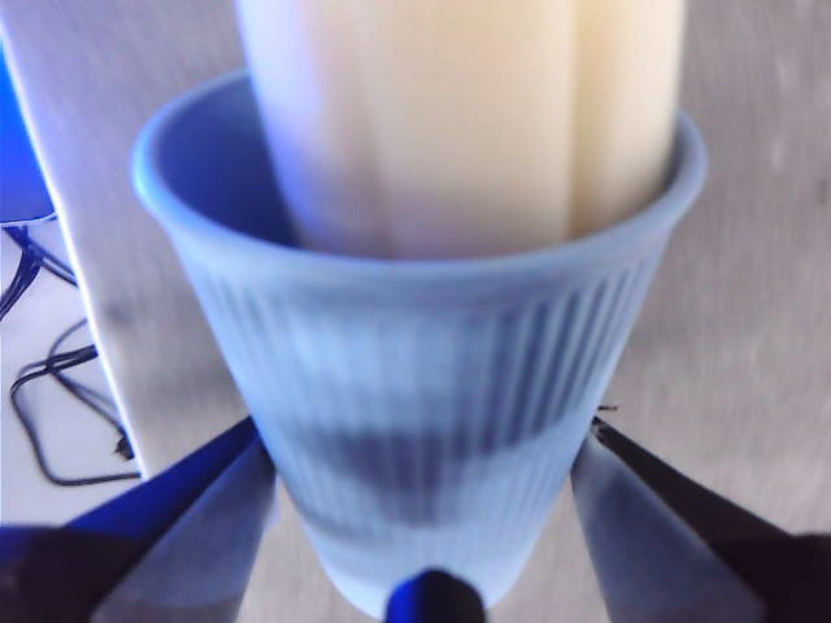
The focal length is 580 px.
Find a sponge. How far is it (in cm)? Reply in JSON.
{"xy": [455, 117], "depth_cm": 11.0}
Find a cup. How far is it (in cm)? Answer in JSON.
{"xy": [429, 377], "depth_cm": 7.0}
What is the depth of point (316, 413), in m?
0.08
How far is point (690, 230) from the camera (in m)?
0.21
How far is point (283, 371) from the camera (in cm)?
7.3
